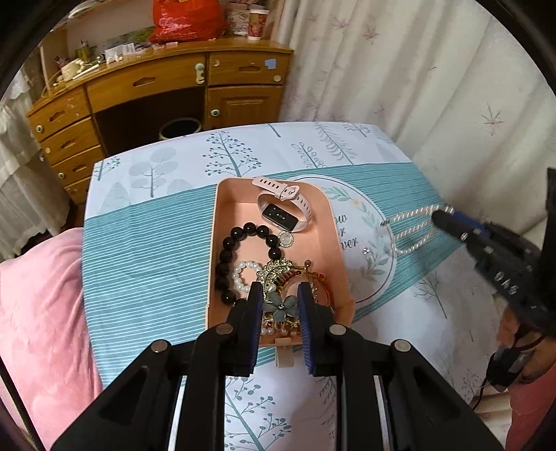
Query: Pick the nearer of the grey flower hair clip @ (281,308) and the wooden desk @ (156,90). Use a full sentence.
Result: Of the grey flower hair clip @ (281,308) and the wooden desk @ (156,90), the shallower in depth is the grey flower hair clip.
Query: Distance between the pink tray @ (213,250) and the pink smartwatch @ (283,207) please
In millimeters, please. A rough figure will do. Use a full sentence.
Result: The distance of the pink tray @ (213,250) from the pink smartwatch @ (283,207) is about 119mm.
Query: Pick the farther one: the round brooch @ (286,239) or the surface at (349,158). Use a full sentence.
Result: Between the round brooch @ (286,239) and the surface at (349,158), the one lying at greater depth is the surface at (349,158).
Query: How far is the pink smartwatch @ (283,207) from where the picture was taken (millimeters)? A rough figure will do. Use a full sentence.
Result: The pink smartwatch @ (283,207) is at a depth of 277mm.
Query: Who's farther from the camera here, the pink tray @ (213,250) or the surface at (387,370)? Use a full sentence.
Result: Ranking the pink tray @ (213,250) and the surface at (387,370) by depth, the farther comes out as the pink tray @ (213,250).
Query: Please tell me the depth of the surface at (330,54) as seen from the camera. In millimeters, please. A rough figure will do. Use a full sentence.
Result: The distance from the camera to the surface at (330,54) comes out to 490mm.
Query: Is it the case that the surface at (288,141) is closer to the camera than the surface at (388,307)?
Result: no
